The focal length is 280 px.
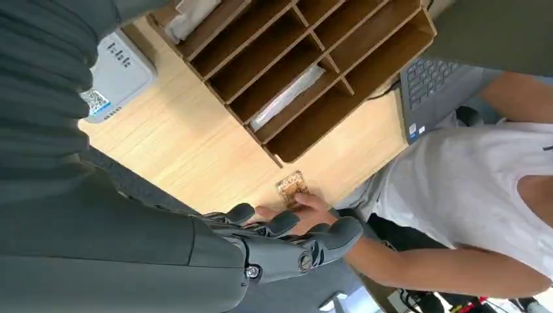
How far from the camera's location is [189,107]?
0.35m

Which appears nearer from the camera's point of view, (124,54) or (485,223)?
(124,54)

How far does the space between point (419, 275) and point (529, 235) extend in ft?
0.81

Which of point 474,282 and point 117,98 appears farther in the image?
point 474,282

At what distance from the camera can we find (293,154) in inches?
11.27

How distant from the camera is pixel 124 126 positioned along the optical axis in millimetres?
324

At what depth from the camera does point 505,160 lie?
26.56 inches

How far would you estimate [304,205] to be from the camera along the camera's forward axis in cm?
55.8

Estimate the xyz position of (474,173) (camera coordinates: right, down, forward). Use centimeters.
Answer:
(51.0, 4.0, 72.2)

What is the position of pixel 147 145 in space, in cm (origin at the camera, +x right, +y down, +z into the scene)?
(-16.2, -1.7, 35.0)

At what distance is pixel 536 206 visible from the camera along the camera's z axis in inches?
23.97

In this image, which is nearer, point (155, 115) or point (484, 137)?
point (155, 115)

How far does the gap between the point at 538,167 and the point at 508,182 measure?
0.06 meters

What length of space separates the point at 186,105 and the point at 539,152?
760 mm

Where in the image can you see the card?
(291, 188)

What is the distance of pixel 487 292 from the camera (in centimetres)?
61.0

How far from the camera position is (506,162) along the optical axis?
67.2 centimetres

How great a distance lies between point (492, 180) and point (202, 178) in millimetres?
690
